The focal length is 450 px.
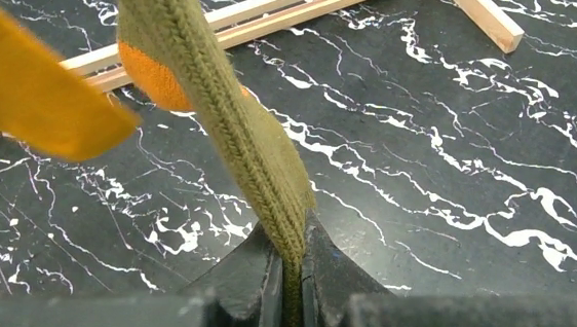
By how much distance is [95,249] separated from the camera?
0.349 metres

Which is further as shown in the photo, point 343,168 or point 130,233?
point 343,168

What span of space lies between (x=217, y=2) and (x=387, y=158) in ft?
0.883

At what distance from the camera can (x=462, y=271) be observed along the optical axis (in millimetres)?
327

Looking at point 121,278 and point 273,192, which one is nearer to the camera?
point 273,192

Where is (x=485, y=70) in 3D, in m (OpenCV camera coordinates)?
(0.193, -0.091, 0.429)

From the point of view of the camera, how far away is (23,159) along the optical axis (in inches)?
15.60

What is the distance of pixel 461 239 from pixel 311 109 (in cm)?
17.3

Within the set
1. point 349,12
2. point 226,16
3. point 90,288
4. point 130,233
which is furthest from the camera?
point 349,12

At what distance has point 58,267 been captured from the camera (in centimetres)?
34.2

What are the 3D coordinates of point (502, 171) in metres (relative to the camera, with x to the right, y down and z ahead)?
(0.182, 0.006, 0.370)

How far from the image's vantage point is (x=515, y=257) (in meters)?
0.331

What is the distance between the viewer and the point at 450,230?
34.5cm

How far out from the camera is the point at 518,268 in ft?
1.071

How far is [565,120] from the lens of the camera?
394 mm

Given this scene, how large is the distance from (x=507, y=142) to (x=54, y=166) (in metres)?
0.398

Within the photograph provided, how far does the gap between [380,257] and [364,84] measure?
17.2cm

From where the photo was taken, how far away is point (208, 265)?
33.9 cm

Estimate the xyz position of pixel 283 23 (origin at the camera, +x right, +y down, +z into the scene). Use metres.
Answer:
(-0.004, -0.145, 0.459)

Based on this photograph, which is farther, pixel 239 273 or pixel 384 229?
pixel 384 229

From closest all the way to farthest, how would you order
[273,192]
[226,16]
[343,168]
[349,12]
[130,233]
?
[273,192]
[130,233]
[343,168]
[226,16]
[349,12]

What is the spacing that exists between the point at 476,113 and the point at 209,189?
25.0cm

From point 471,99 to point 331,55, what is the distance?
0.143 meters
